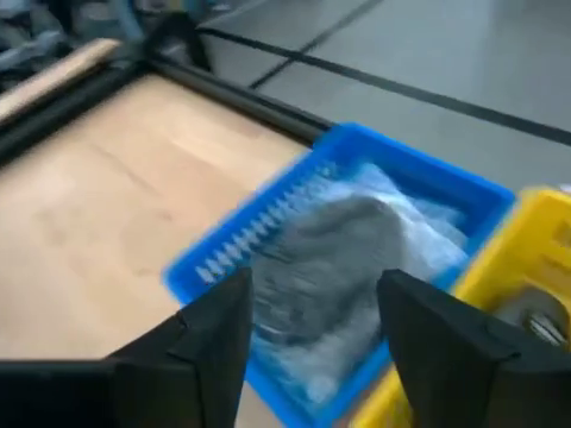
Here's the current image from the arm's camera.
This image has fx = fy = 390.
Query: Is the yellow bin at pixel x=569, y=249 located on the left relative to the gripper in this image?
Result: No.
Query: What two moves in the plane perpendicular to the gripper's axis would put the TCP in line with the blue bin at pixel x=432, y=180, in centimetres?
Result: Right by 7.1cm, up by 0.3cm.
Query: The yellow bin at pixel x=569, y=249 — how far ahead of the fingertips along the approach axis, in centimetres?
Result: Approximately 6.7cm.
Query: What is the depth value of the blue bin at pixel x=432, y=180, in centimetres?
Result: Approximately 20.2cm.
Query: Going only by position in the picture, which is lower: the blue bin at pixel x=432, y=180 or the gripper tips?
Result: The gripper tips.
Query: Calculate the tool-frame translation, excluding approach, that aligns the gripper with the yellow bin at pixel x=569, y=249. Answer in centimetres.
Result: Right by 12.6cm, down by 2.1cm.
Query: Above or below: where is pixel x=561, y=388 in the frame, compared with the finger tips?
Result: Below.
